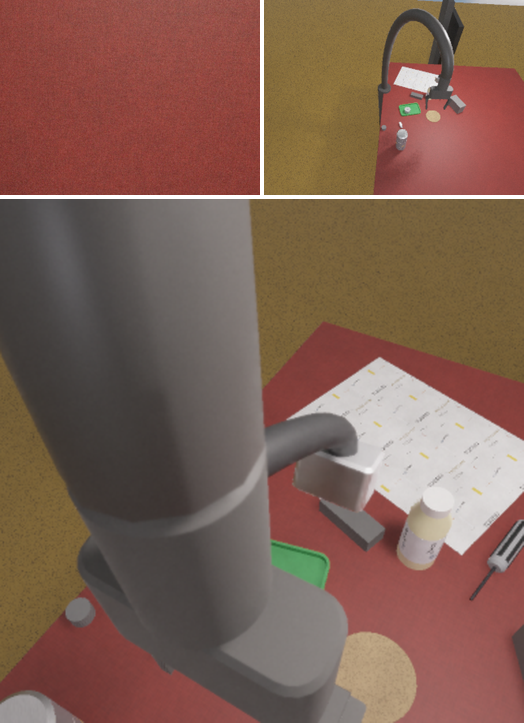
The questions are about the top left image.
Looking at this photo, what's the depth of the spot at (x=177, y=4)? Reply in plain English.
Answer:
0.323 m.
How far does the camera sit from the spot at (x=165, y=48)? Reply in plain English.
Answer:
Roughly 0.333 m.
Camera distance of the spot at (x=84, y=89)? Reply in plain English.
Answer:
0.336 m.
